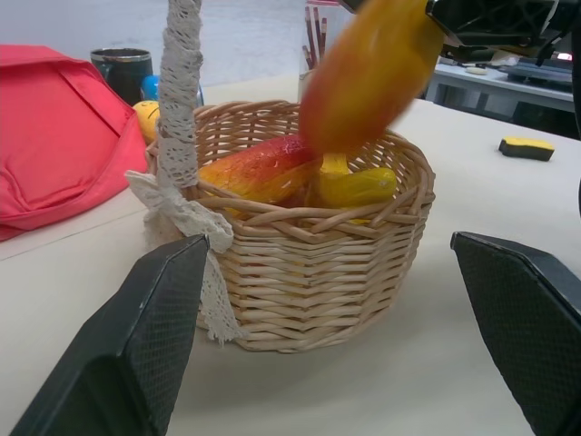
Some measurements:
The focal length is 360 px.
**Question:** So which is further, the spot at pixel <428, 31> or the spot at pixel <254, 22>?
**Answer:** the spot at pixel <254, 22>

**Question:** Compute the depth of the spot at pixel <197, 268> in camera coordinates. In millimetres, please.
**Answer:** approx. 92 mm

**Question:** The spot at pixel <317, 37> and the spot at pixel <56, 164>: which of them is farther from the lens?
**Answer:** the spot at pixel <317, 37>

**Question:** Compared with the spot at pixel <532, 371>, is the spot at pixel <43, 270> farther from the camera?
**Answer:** yep

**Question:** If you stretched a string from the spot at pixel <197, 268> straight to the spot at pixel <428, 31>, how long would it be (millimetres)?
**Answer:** approx. 141 mm

